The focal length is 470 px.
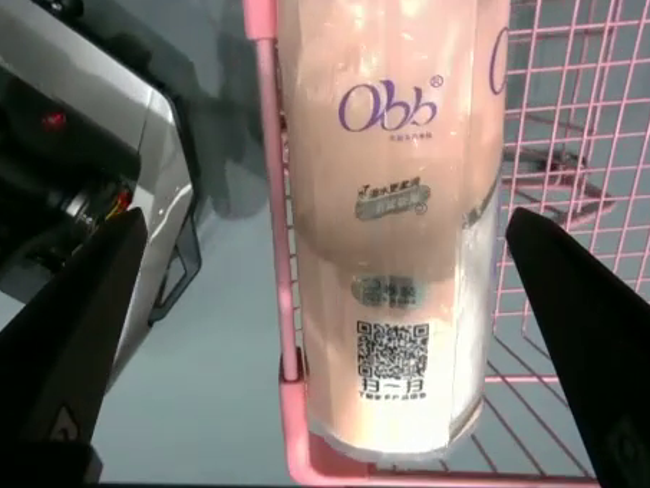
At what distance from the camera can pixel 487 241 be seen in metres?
0.177

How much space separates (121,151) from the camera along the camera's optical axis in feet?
2.104

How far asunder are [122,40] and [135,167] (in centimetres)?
24.9

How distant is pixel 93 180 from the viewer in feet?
2.291

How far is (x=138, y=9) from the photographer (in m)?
0.722

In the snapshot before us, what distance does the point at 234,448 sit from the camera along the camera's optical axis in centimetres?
117.5

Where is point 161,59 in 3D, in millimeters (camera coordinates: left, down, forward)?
(271, -306, 756)

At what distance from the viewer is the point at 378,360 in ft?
0.612

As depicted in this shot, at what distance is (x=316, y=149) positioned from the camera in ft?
0.525

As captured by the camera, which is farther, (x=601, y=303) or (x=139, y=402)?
(x=139, y=402)

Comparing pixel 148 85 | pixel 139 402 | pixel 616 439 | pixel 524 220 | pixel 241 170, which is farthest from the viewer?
pixel 139 402

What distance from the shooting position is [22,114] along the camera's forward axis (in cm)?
60.9

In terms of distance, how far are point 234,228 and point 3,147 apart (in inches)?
15.78

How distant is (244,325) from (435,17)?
0.921 meters

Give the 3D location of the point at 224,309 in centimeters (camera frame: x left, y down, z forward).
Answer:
(21.3, 13.8, 98.0)

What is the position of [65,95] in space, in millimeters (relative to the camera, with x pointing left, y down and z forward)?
(346, -198, 597)

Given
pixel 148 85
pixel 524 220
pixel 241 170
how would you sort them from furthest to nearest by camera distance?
pixel 241 170 > pixel 148 85 > pixel 524 220

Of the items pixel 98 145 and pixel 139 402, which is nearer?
pixel 98 145

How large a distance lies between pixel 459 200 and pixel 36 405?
0.133 m

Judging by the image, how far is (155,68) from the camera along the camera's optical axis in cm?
76.1

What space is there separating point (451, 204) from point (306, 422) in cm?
14.5
